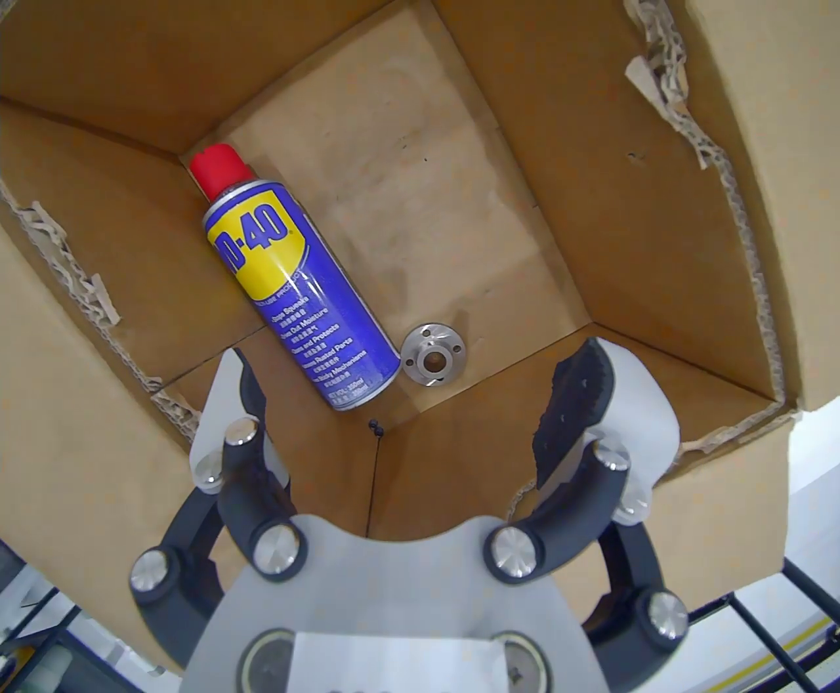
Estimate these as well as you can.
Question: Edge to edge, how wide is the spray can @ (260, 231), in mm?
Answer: 59 mm.

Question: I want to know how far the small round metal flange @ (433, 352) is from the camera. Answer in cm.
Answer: 26.5 cm.

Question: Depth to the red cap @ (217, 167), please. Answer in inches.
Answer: 7.4 in.

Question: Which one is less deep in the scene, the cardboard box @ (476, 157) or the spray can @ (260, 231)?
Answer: The spray can.

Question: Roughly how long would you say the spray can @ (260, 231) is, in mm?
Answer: 188 mm.

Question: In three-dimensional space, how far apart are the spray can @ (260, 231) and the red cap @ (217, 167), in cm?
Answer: 5.2 cm.

